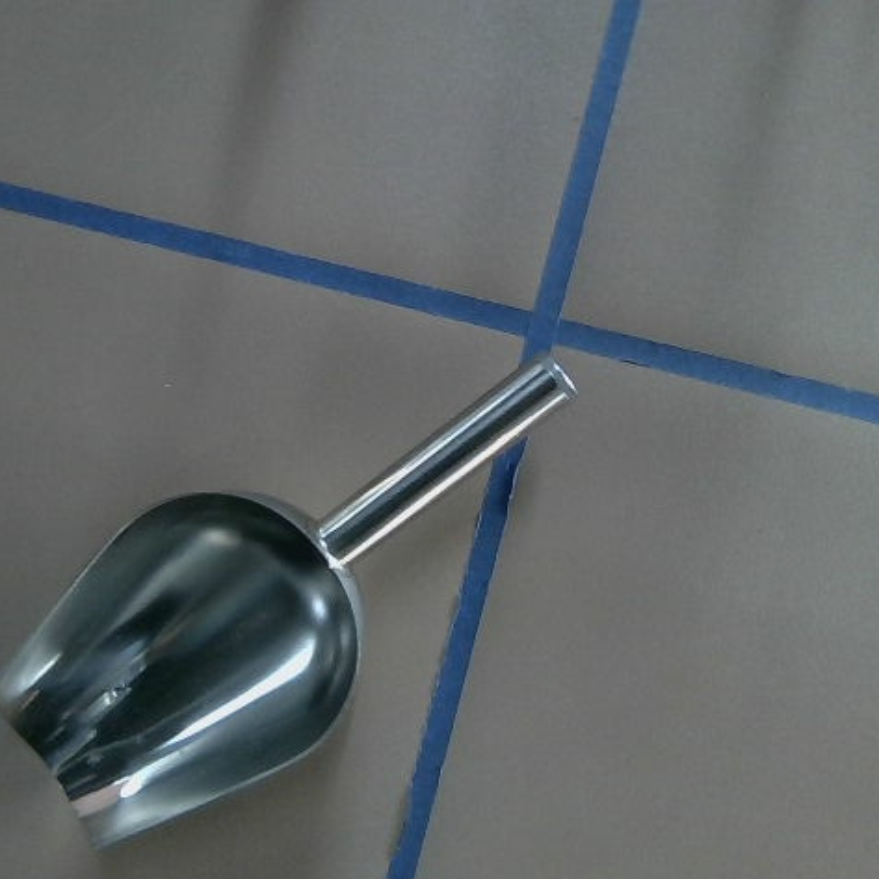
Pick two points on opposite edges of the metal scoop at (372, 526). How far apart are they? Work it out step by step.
Physical size ~ 22.8 cm
Opposite edges: (47, 761), (571, 384)
Apparent size = sqrt((571 - 47)**2 + (761 - 384)**2) = 646 px
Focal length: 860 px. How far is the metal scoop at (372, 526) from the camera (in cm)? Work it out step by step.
Distance = focal length * physical size / apparent size = 860 * 22.8 / 646 = 30.4 cm
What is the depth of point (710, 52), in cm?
32.5
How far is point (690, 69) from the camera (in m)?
0.326
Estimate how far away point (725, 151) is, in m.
0.324
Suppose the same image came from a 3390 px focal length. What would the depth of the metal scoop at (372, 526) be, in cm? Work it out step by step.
Distance = focal length * physical size / apparent size = 3390 * 22.8 / 646 = 119.6 cm
